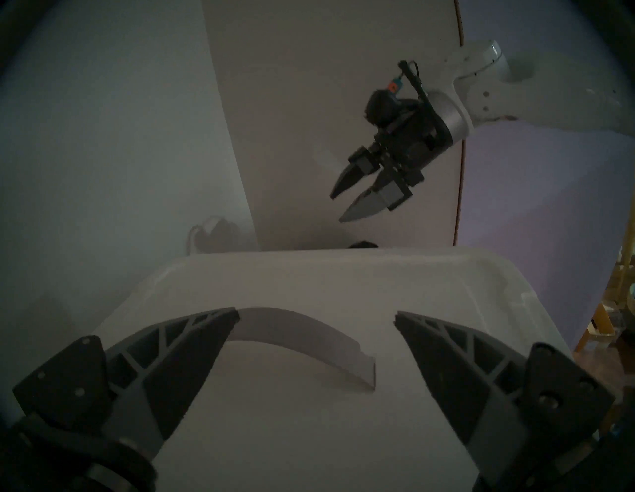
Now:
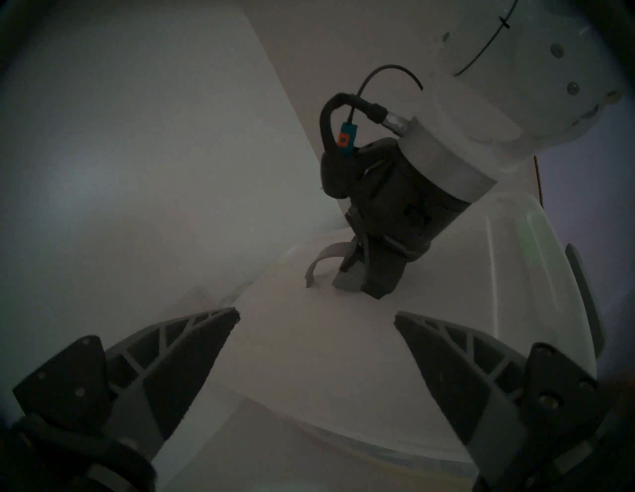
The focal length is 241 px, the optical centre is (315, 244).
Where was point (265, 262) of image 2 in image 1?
[141, 272]
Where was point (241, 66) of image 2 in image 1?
[167, 24]
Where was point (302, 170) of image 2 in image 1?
[210, 163]
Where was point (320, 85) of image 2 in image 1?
[252, 71]
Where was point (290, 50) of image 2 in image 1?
[229, 23]
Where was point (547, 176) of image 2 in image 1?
[462, 223]
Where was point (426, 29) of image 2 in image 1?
[385, 46]
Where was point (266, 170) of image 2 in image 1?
[163, 152]
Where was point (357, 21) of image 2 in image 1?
[315, 15]
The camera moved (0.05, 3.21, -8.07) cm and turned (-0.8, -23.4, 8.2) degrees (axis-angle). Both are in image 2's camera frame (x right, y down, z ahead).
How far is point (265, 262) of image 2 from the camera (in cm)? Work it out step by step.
Match in image 1: (141, 272)
Lens distortion: too large to triangulate
Estimated depth ≈ 56.3 cm
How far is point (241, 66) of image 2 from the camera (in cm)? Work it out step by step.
Match in image 1: (167, 24)
Lens distortion: too large to triangulate
Estimated depth ≈ 54.4 cm
